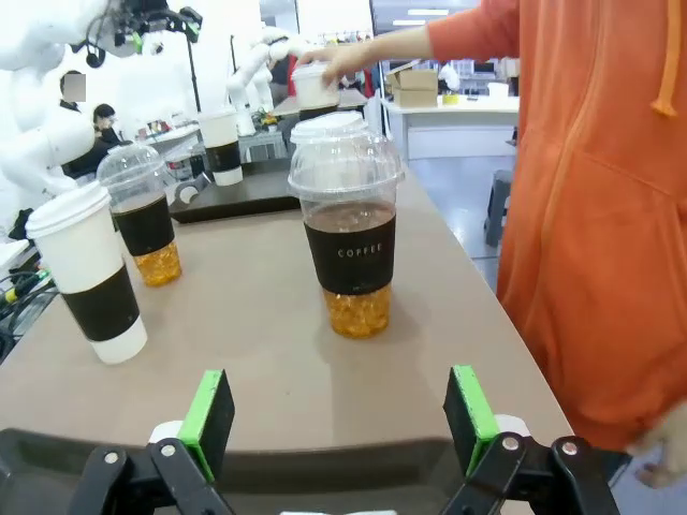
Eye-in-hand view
What distance separates pixel (231, 138) from the camera? Reply in plain English. Answer: It's 774 mm away.
Please report the distance between the lens and pixel (361, 201). Reply in plain English. Answer: Roughly 276 mm from the viewpoint.
distance pixel (361, 201) and pixel (351, 314)
Reply in plain English. Answer: Looks like 107 mm.
what's the real distance pixel (33, 70) to pixel (266, 398)
Reply in plain English. Answer: Straight line: 1031 mm.
camera to pixel (33, 70) distance pls
Reply in plain English. Answer: It's roughly 675 mm from the lens.
Tell me how far into the scene pixel (259, 275) sits, measured from the camera. Reply in plain English. Answer: 472 mm, roughly.
